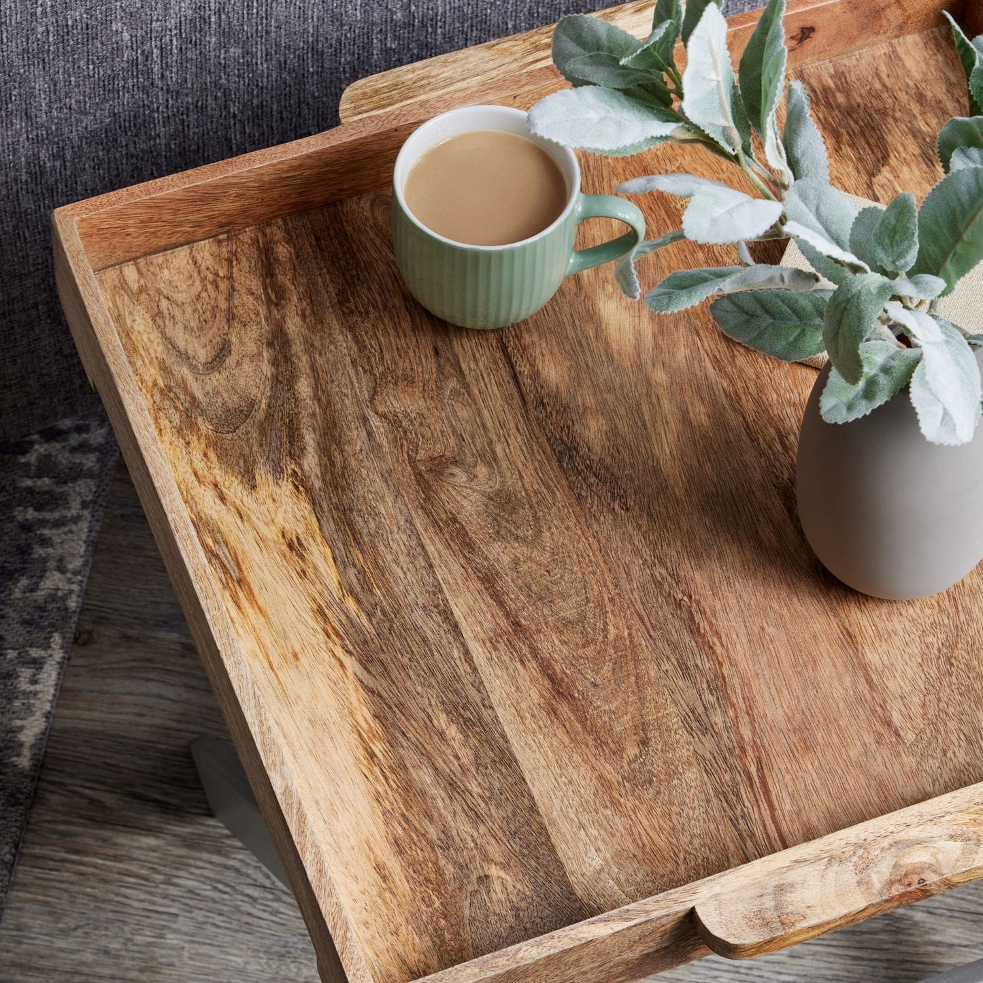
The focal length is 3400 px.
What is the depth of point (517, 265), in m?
1.555
